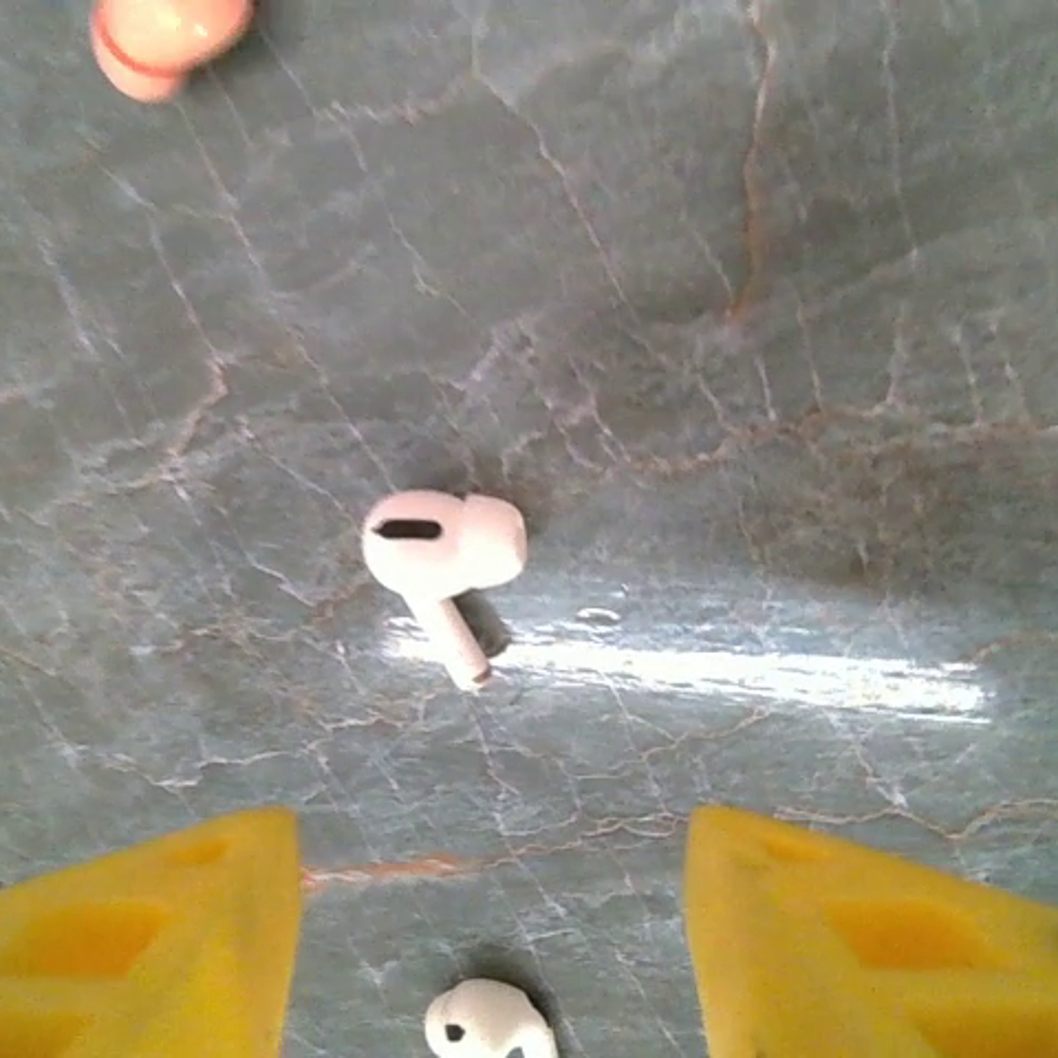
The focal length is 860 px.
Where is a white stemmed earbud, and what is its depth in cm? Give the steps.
Pixel: (483, 1019)
Opposite edges: (426, 1018), (543, 1018)
Span in the image = 543 − 426 = 117 px
Physical span ≈ 2.3 cm
Depth = focal length × physical span / span in the image = 860 × 2.3 / 117 = 16.9 cm
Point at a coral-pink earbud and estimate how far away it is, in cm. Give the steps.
Pixel: (150, 42)
Opposite edges: (93, 50), (225, 50)
Span in the image = 225 − 93 = 132 px
Physical span ≈ 1.7 cm
Depth = focal length × physical span / span in the image = 860 × 1.7 / 132 = 11.1 cm
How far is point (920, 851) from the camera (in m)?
0.124
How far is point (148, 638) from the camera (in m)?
0.160
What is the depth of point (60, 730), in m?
0.180
